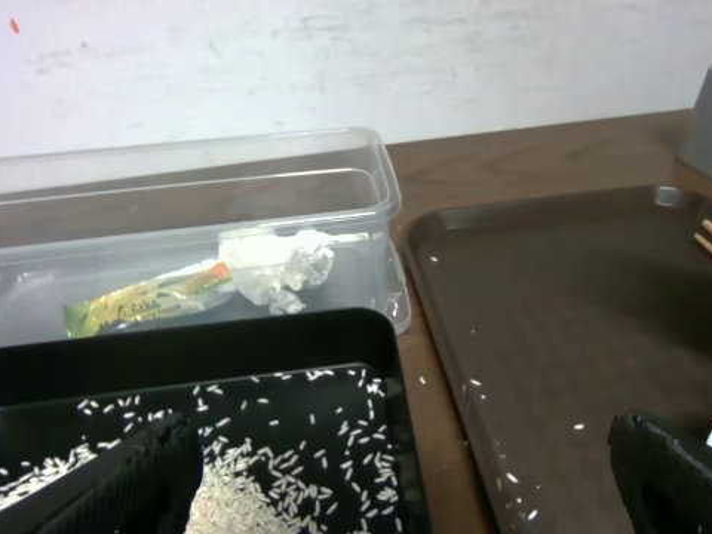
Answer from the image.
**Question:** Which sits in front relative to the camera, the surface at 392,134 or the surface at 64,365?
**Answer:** the surface at 64,365

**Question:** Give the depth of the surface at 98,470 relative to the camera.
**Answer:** 74 mm

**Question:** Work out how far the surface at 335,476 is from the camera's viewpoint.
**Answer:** 253 mm

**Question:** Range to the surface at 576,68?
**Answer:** 588 mm

